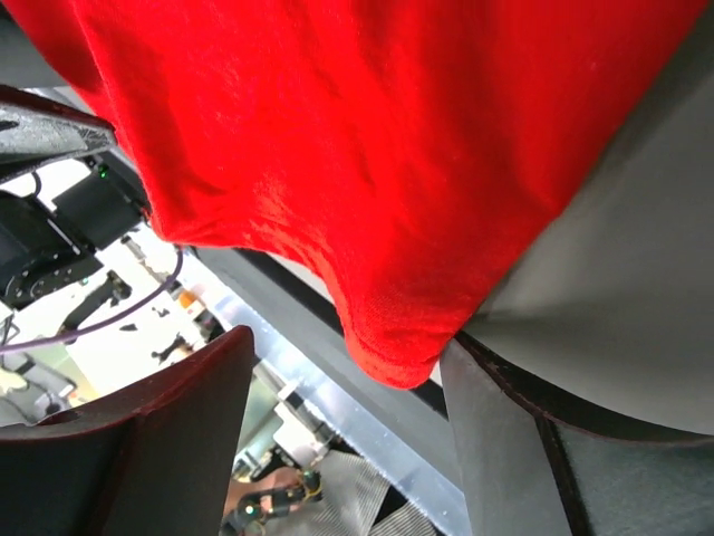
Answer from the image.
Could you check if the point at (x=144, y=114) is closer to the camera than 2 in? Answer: no
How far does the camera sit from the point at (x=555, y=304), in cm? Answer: roughly 10.1 cm
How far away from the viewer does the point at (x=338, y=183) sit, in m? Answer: roughly 0.106 m
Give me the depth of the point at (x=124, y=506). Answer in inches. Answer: roughly 2.5 in
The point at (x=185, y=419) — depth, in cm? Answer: roughly 8.3 cm
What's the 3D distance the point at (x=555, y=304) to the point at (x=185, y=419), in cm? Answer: roughly 8.4 cm
